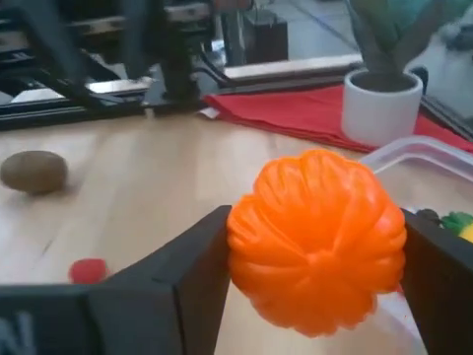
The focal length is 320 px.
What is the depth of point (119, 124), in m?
0.52
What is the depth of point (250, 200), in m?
0.09
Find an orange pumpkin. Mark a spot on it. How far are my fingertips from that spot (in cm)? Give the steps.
Where the fingertips would meet: pixel (309, 229), depth ≈ 10.9 cm
Orange pumpkin: pixel (315, 237), depth ≈ 7.7 cm
Forward = object depth − fingertip depth = 7.7 − 10.9 = -3.2 cm
Right of the fingertips ≈ -0.2 cm
Down from the fingertips ≈ -0.4 cm
Total distance = √(forward² + right² + down²) = √((-3.2)² + (-0.2)² + (-0.4)²) = 3.2 cm
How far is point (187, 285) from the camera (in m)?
0.07
